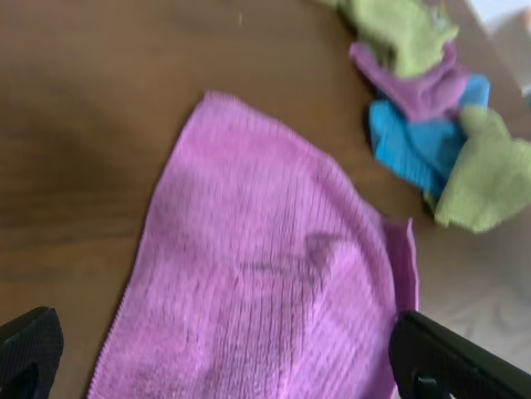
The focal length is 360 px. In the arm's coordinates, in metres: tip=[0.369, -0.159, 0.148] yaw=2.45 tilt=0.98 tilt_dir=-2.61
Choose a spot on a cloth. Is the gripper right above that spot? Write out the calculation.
Cloth: at (503, 167)
Spot straight below the gripper: (104, 349)
Error right in the picture ≈ 0.386 m
Error up in the picture ≈ 0.194 m
Picture right, in the arm's axes = (cos(yaw), sin(yaw)) = (cos(2.45), sin(2.45)) = (-0.770, 0.638)
Picture up, in the arm's axes = (-sin(yaw), cos(yaw)) = (-0.638, -0.770)
Move = error right × picture right + error up × picture up = 0.386 × (-0.770, 0.638) + 0.194 × (-0.638, -0.770) = (-0.421, 0.097) m
Target = tip + move = (0.369, -0.159) + (-0.421, 0.097) = (-0.052, -0.062) m
Length of the move = √((-0.421)² + 0.097²) = 0.432 m
Lined up (within 0.02 m)? 0.432 ≥ 0.02, so no
